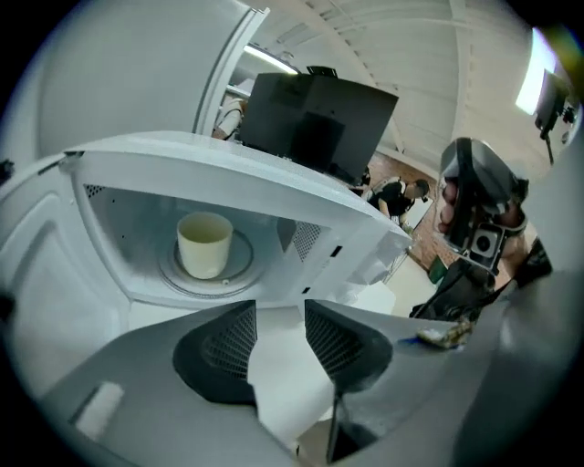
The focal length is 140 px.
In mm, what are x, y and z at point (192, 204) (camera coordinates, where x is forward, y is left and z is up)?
(326, 277, 71)

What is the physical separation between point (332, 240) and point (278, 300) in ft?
0.550

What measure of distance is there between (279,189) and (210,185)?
0.058m

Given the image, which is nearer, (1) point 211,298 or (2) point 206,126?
(1) point 211,298

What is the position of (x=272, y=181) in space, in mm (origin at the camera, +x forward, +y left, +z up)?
(111, 18, 42)

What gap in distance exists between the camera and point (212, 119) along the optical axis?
1.054 feet

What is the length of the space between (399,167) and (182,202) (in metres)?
5.763

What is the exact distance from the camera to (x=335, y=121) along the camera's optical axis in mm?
816

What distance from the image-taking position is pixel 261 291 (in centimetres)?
25.3

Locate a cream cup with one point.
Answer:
[205, 243]

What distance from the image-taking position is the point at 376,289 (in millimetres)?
471

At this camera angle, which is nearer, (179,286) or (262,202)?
(262,202)

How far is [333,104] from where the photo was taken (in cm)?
76.7

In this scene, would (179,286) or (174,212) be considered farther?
(174,212)

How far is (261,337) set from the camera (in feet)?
0.706

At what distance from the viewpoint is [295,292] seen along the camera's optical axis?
0.243 meters

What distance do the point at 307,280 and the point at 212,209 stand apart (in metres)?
0.320

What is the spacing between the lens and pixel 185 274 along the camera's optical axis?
211 millimetres
